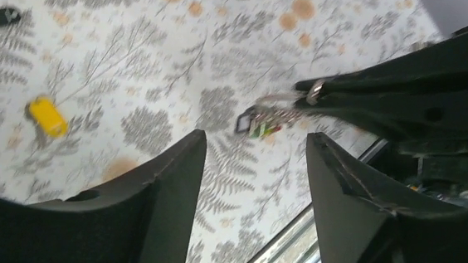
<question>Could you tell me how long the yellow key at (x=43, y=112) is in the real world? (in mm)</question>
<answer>49 millimetres</answer>
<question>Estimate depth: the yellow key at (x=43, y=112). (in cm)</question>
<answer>35.7 centimetres</answer>
